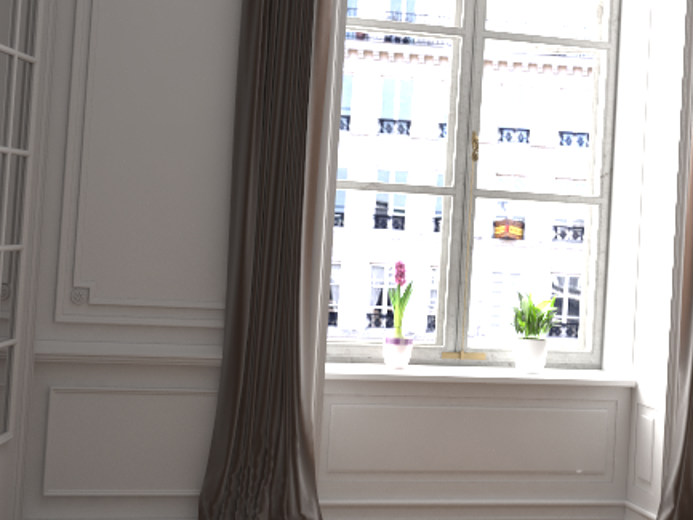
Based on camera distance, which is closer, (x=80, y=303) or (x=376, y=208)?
(x=80, y=303)

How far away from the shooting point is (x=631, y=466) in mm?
6304

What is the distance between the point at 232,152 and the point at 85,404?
3.60ft

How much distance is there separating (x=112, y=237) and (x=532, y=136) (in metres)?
4.55

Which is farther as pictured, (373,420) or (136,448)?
(373,420)

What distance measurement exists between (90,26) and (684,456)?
2.94 m

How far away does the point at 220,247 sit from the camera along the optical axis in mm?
5560

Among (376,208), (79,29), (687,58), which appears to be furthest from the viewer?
(376,208)

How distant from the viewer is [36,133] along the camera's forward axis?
5.21 m

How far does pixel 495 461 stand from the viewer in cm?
621

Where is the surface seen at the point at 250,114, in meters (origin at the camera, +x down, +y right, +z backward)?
(-0.56, -0.37, -5.44)

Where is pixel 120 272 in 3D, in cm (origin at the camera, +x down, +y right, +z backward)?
(4, -86, -548)

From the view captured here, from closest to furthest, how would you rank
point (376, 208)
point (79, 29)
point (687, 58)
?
point (79, 29)
point (687, 58)
point (376, 208)

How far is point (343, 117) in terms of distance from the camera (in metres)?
9.26

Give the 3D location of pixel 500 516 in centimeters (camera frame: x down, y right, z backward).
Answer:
(111, 67, -621)

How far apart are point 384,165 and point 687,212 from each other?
3.68 m

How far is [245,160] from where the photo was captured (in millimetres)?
5446

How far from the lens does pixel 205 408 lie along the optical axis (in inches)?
219

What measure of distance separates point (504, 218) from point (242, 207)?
4.25m

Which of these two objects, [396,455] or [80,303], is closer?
[80,303]

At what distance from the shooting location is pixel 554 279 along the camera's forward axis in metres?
9.46

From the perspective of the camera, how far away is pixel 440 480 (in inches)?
243

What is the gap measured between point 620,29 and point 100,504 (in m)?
3.18
